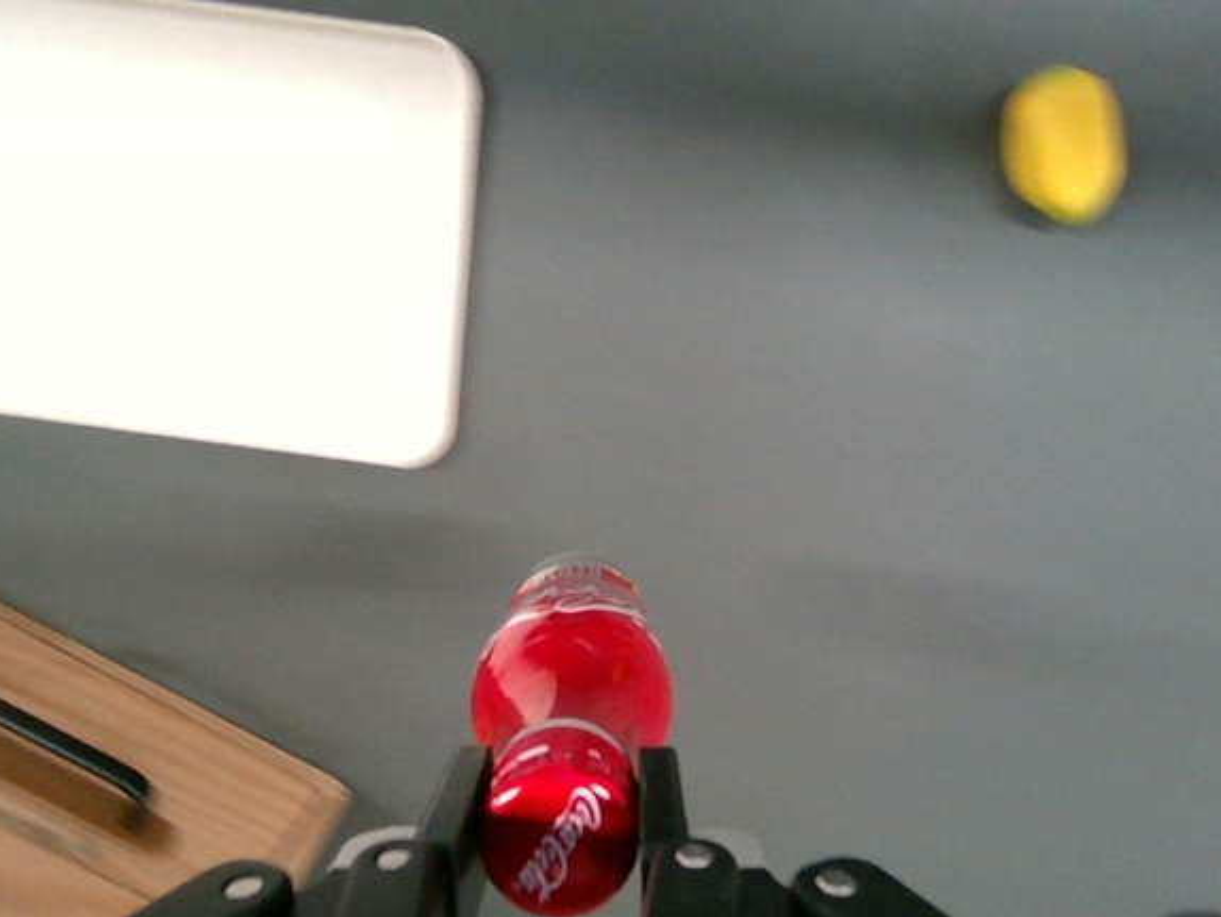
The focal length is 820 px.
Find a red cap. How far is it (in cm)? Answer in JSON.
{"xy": [560, 828], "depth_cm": 12.8}
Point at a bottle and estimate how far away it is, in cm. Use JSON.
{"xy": [575, 679], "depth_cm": 17.1}
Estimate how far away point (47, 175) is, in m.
0.510
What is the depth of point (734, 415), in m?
0.546
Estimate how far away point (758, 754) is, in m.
0.614
